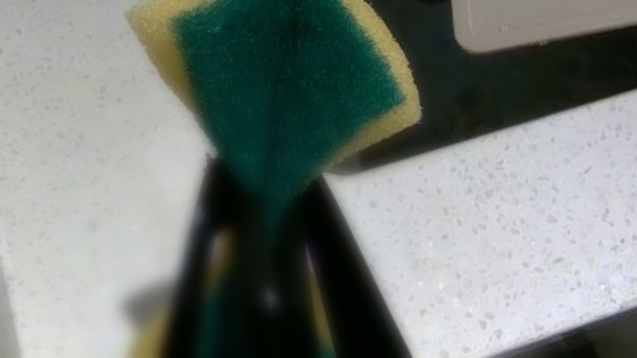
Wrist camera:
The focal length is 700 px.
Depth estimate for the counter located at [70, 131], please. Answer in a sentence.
The distance from the camera to the counter located at [70, 131] is 29.8 centimeters.
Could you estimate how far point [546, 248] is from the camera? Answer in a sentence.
The camera is separated from point [546, 248] by 30.3 centimeters.
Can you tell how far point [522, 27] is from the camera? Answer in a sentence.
The distance between the lens and point [522, 27] is 25.8 centimeters.
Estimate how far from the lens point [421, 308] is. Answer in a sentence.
Point [421, 308] appears at a camera distance of 28.3 centimeters.
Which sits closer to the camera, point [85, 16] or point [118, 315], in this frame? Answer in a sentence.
In the comparison between point [85, 16] and point [118, 315], the closer to the camera is point [118, 315].
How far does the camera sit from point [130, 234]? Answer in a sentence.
Relative to the camera, point [130, 234] sits at a depth of 28.1 centimeters.
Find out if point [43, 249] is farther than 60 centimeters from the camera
no
